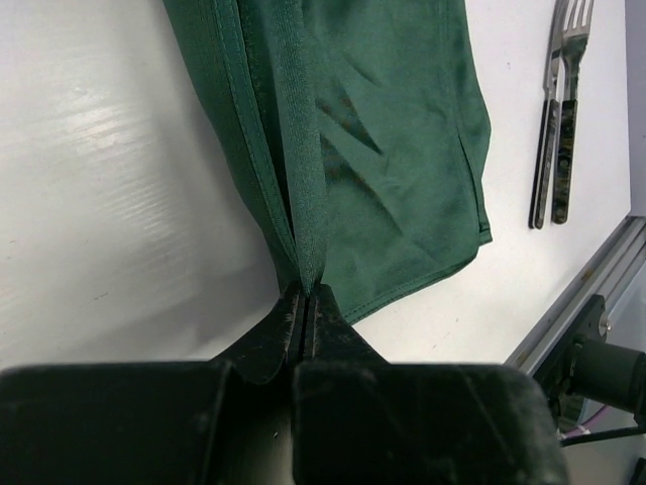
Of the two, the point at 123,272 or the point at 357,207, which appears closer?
the point at 123,272

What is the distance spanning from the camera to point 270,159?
147 millimetres

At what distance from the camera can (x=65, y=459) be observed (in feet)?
0.096

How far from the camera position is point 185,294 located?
0.538ft

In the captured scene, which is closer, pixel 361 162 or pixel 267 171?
pixel 267 171

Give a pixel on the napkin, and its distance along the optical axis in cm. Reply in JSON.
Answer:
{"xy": [394, 152], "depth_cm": 22.5}

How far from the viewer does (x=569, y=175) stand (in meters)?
0.370

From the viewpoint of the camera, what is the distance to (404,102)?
227 mm

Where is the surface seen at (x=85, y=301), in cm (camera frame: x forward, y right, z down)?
(14.2, -8.7, 1.9)

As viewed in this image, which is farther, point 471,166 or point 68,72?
point 471,166

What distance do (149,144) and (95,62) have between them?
32 millimetres

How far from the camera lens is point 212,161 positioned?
0.166 metres

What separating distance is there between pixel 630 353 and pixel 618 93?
0.991 feet

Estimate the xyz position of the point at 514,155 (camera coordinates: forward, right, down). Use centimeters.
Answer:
(32.5, 15.6, -7.7)

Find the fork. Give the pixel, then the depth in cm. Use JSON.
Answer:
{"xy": [570, 101], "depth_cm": 36.0}

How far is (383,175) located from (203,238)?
106 millimetres

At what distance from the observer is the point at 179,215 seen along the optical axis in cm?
16.0

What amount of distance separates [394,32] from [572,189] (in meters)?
0.298

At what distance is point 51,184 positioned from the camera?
13.2cm

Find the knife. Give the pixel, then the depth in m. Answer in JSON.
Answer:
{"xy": [545, 132], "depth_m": 0.348}
